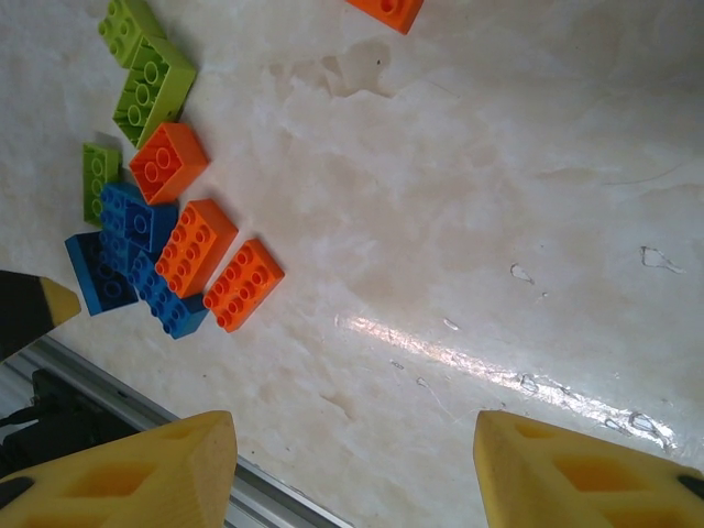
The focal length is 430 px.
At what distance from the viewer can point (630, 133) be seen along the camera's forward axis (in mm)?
167

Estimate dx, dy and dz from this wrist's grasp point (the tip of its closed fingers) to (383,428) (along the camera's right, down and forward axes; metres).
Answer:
(0.018, 0.060, 0.164)

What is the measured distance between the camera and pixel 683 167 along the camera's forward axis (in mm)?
161

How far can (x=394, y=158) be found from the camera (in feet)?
0.718

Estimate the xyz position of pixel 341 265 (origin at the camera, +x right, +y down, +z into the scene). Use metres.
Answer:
(-0.006, -0.002, 0.248)

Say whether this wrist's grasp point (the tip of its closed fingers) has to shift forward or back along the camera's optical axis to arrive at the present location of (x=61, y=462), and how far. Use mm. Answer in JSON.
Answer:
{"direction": "back", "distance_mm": 25}

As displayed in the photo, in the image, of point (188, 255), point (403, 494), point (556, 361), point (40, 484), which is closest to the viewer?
point (40, 484)

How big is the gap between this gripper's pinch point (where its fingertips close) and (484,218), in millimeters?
138

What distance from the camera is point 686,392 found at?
17.5 cm

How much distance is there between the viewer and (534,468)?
0.217 feet

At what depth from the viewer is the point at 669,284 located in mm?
171

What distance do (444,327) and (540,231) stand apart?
6.7 cm

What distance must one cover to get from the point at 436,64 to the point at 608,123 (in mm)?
79

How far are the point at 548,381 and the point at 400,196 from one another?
0.374ft

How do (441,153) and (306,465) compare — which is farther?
(306,465)

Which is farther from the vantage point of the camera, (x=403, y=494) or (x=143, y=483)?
(x=403, y=494)

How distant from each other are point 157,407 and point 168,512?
1.173 ft

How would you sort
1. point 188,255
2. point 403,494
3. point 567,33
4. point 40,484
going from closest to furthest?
point 40,484
point 567,33
point 403,494
point 188,255

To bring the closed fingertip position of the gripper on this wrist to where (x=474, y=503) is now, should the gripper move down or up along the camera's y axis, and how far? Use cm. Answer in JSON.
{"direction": "down", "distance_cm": 9.4}

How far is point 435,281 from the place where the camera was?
0.221 m

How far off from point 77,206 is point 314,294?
25.6 cm

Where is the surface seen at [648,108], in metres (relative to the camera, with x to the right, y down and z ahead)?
(0.113, -0.061, 0.163)

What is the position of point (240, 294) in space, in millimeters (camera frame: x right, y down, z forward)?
(-71, 16, 276)

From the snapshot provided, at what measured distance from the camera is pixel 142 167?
29.4 cm

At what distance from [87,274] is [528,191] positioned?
0.318 m

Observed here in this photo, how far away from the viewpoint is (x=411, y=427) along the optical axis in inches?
9.70

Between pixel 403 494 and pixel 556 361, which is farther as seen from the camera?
pixel 403 494
